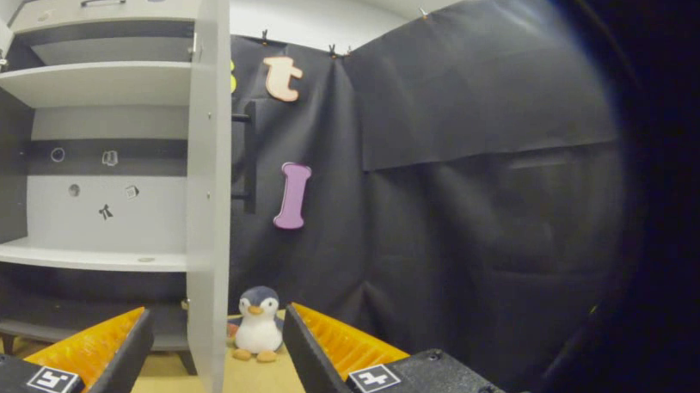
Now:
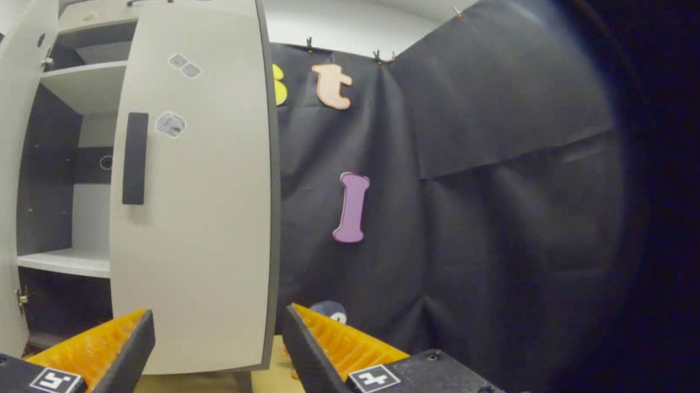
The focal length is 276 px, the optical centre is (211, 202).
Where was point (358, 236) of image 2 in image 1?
[298, 223]
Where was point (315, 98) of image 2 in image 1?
[263, 90]
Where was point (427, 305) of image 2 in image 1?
[368, 291]
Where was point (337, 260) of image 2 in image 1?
[277, 246]
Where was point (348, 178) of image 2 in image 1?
[290, 168]
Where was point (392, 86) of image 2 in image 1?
[343, 80]
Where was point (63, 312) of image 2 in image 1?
[23, 299]
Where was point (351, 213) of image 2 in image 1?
[292, 201]
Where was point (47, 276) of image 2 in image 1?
[9, 267]
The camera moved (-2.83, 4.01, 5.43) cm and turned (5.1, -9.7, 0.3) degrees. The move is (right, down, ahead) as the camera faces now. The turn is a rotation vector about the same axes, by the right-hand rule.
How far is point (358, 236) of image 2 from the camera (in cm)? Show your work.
Same point in image 1: (298, 223)
Lens distortion: too large to triangulate
Depth by eye ≈ 96.0 cm
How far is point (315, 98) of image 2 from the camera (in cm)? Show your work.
Same point in image 1: (263, 90)
Lens distortion: too large to triangulate
Depth by eye ≈ 100.6 cm
